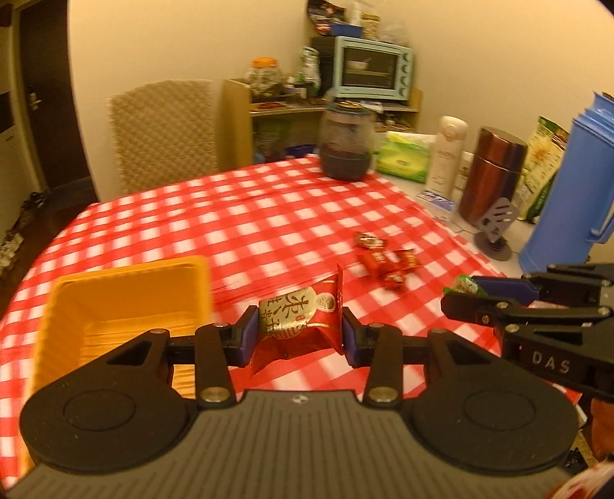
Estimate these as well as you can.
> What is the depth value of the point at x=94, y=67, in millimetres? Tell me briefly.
From the viewpoint of this photo, the point at x=94, y=67 is 857 mm away.
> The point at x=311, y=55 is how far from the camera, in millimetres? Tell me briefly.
The point at x=311, y=55 appears at a camera distance of 1143 mm.
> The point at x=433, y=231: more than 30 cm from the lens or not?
yes
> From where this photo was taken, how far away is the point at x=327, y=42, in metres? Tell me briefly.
The depth of the point at x=327, y=42 is 1.069 m.
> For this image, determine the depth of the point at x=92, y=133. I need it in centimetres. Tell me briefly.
Measured from the camera, the point at x=92, y=133 is 102.6 cm away.
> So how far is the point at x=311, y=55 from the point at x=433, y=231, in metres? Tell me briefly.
The point at x=311, y=55 and the point at x=433, y=231 sit about 1.105 m from each other.
